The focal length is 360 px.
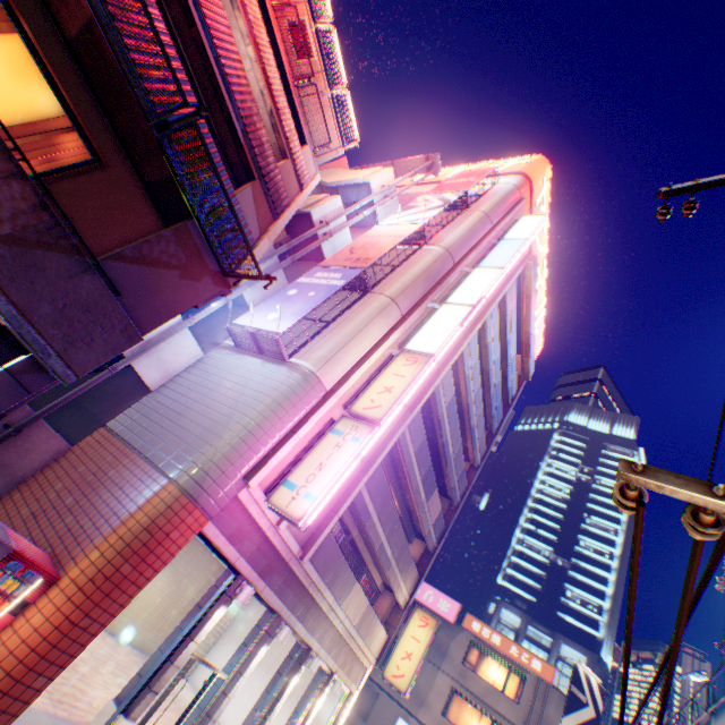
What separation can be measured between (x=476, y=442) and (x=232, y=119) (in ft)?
68.2

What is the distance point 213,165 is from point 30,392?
453cm

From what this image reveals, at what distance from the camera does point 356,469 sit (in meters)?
13.2

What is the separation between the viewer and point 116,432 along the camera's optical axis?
1055 centimetres

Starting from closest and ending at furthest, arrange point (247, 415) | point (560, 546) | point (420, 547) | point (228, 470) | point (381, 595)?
1. point (228, 470)
2. point (247, 415)
3. point (381, 595)
4. point (420, 547)
5. point (560, 546)

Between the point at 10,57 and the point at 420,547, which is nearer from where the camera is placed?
the point at 10,57

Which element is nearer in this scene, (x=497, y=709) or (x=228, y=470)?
(x=228, y=470)

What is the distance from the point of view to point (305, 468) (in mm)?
9961

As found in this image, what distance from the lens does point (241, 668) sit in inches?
422

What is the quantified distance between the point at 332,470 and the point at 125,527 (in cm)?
471

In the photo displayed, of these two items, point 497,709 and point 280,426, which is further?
point 497,709

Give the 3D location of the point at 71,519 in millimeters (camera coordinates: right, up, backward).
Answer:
(-6557, -3540, -8180)

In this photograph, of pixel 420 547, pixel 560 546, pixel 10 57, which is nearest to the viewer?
pixel 10 57

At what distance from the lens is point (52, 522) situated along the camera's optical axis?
824 centimetres

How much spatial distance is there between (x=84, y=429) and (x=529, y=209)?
83.3ft

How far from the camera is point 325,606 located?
43.0 feet

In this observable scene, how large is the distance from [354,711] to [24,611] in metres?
25.5

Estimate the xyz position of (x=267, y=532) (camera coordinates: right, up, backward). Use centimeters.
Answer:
(-264, -476, -1012)

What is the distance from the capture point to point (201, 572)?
17688 mm

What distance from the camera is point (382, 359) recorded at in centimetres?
1316

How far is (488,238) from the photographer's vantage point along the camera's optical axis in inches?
709

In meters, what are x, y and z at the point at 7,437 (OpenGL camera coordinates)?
(-8.79, -1.86, -8.97)

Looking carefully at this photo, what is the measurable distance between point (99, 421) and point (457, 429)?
52.6 feet
